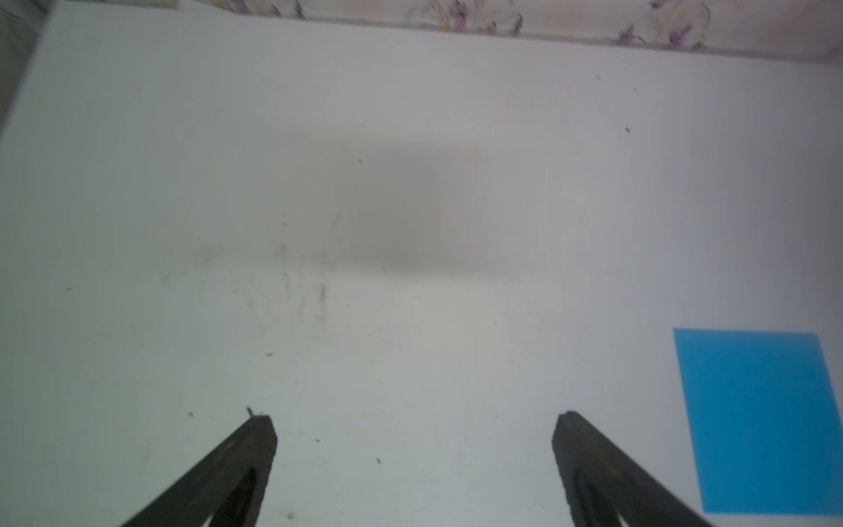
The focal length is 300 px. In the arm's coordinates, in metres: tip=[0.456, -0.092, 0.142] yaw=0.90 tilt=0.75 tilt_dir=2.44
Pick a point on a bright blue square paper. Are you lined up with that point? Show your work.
Bright blue square paper: at (758, 420)
Going straight down, the gripper lands at: (410, 383)
Gap right in the picture ≈ 0.263 m
Gap up in the picture ≈ -0.025 m
Picture right, in the arm's axes = (cos(yaw), sin(yaw)) = (cos(0.90), sin(0.90)) = (0.622, 0.783)
Picture up, in the arm's axes = (-sin(yaw), cos(yaw)) = (-0.783, 0.622)
Move = gap right · picture right + gap up · picture up = 0.263 · (0.622, 0.783) + (-0.025) · (-0.783, 0.622) = (0.183, 0.190) m
Target = tip + move = (0.456, -0.092) + (0.183, 0.190) = (0.639, 0.098) m
Distance to move = √(0.183² + 0.190²) = 0.264 m
Lined up (within 0.02 m)? 0.264 ≥ 0.02, so no
